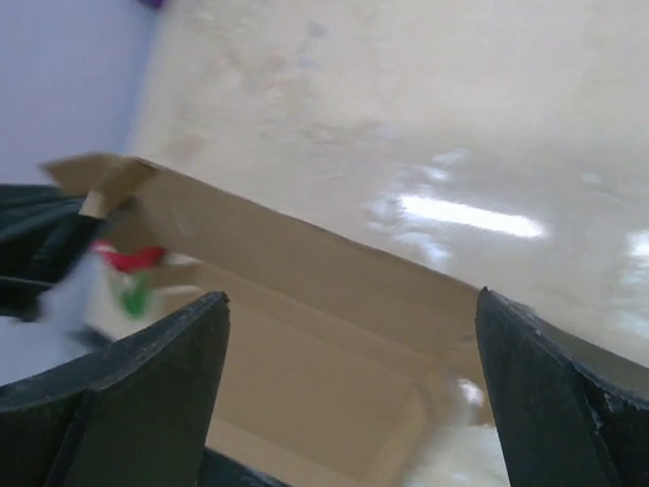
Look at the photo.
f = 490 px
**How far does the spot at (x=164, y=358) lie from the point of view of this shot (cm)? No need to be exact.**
10

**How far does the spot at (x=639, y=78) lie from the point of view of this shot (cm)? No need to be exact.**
34

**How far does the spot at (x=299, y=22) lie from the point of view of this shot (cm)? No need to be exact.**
58

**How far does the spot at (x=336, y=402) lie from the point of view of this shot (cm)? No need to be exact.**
44

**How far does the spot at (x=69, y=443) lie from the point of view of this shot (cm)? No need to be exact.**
7

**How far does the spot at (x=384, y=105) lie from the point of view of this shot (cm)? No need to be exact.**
48

